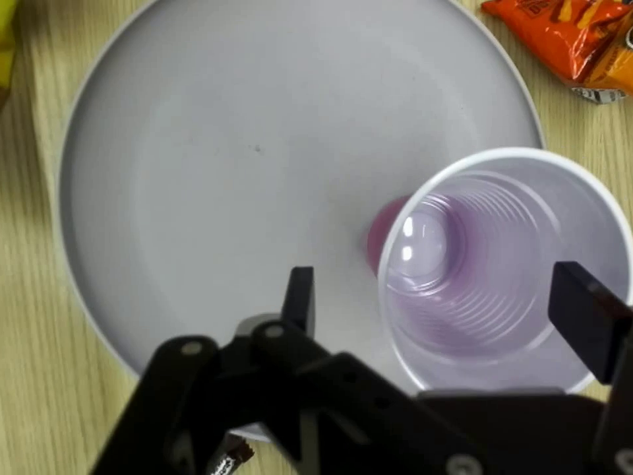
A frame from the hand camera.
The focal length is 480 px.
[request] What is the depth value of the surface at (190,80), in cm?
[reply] About 26.4 centimetres
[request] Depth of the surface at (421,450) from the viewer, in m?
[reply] About 0.071 metres
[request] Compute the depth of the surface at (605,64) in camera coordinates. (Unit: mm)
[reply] About 224 millimetres
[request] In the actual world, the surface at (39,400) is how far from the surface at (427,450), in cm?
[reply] About 27.4 centimetres
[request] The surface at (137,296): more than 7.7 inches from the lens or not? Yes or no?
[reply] Yes
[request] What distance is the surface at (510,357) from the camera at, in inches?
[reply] About 7.8 inches
